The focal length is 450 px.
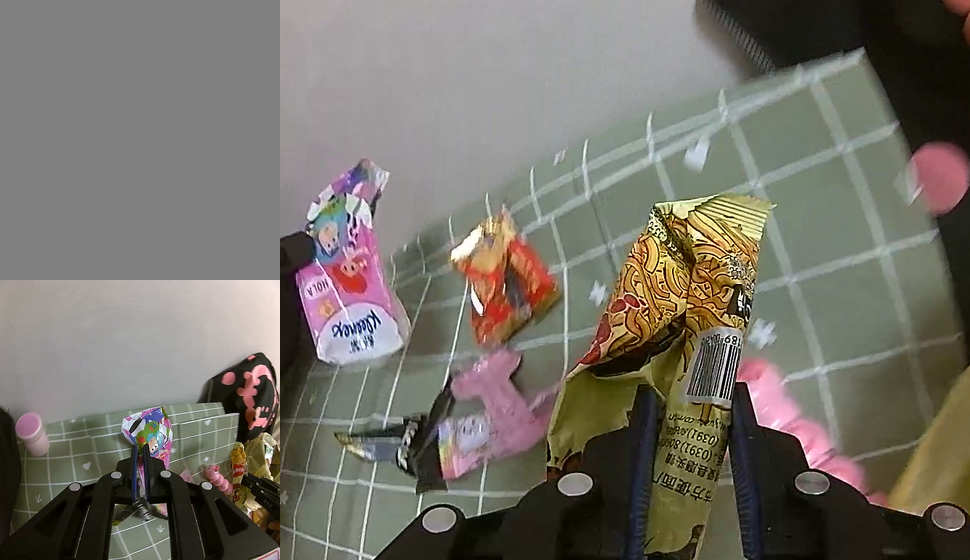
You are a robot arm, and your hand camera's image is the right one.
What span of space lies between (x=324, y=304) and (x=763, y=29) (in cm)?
29.7

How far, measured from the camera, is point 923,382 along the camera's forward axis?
0.180 meters

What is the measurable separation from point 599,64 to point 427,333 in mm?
234

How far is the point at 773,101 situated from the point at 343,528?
0.373 metres

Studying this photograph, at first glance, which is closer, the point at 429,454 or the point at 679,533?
the point at 679,533

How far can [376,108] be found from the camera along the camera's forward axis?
29.2cm

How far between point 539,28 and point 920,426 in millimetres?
315

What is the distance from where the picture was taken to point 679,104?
269 millimetres

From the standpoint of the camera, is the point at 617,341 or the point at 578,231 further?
the point at 578,231

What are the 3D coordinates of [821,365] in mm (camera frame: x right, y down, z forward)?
(99, 44, 210)

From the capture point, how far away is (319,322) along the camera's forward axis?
21.2cm

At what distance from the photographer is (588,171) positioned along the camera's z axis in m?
0.287

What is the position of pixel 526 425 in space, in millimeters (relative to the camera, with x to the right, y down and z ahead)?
(-52, 74, 219)

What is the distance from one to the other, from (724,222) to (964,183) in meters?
0.160

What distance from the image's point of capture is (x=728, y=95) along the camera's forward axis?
9.77 inches

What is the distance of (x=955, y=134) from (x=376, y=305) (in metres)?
0.326

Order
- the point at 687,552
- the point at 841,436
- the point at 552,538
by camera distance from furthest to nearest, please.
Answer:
1. the point at 841,436
2. the point at 687,552
3. the point at 552,538

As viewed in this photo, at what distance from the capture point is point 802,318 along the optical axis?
0.697ft

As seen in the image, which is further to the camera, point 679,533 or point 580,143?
point 580,143

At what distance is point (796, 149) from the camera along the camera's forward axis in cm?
19.3

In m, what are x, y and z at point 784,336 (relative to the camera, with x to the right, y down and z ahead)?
(0.082, 0.029, 0.221)

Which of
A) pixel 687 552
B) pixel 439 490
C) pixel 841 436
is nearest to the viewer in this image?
pixel 687 552

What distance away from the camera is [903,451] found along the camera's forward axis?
170 mm
